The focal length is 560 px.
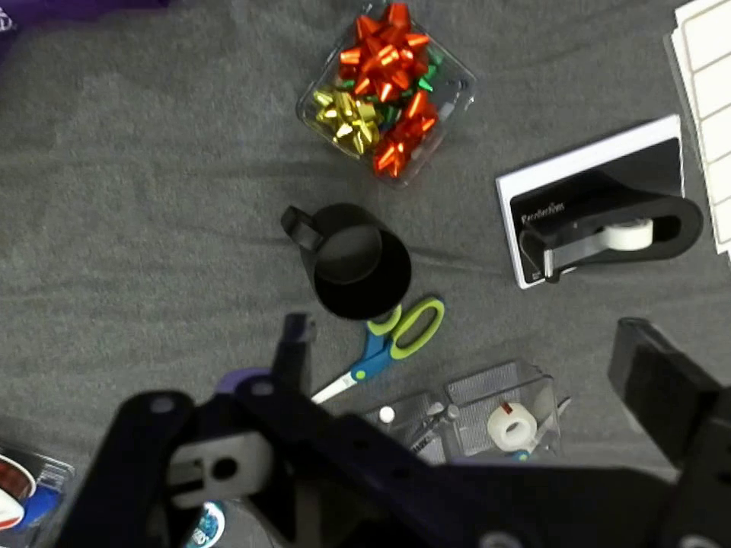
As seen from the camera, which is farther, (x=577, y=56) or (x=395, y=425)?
(x=395, y=425)

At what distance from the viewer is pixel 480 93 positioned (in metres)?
0.525

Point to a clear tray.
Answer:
(482,383)

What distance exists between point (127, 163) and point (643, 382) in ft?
1.479

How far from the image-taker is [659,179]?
1.944ft

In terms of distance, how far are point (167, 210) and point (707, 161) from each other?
0.557 m

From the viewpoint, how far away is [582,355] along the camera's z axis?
0.659 m

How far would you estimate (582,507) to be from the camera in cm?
8.7

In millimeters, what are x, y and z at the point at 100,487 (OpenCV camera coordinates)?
(-41, 33, 85)

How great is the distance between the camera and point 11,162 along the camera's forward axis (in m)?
0.460

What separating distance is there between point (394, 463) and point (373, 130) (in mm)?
361

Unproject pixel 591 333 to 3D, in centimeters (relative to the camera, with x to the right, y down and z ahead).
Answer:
(26.3, 7.0, 65.1)

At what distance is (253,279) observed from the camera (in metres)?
0.540

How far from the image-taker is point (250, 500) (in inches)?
4.53

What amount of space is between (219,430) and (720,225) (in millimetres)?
685

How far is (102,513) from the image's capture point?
81 millimetres

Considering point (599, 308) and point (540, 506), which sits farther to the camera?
point (599, 308)

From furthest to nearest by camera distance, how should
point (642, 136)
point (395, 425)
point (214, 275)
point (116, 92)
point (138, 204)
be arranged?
point (395, 425)
point (642, 136)
point (214, 275)
point (138, 204)
point (116, 92)
